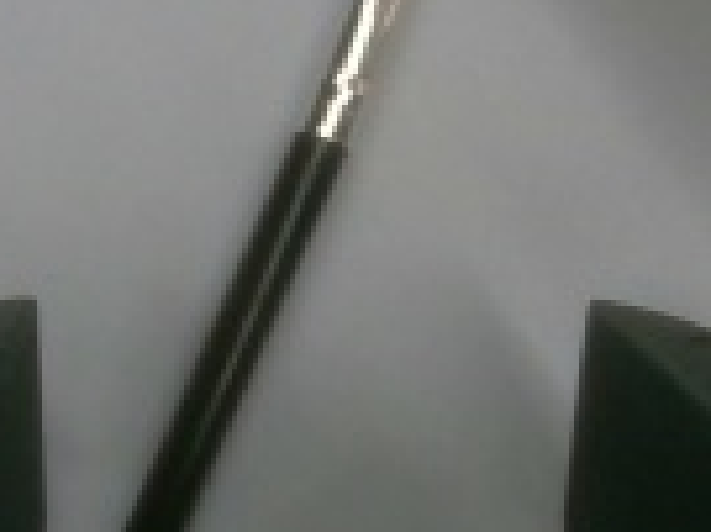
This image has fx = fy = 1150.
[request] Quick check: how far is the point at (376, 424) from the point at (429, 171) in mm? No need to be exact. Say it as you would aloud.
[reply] Twenty-eight millimetres.
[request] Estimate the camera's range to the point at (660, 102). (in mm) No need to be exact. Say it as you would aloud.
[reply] One hundred thirty millimetres.
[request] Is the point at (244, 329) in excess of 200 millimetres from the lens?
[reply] No.
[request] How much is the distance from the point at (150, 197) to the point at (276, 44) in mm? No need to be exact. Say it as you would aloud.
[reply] Twenty-two millimetres.
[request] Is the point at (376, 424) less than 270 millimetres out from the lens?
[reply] Yes.
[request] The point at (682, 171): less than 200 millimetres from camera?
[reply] Yes.
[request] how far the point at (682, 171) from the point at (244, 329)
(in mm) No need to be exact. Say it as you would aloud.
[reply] Fifty millimetres.
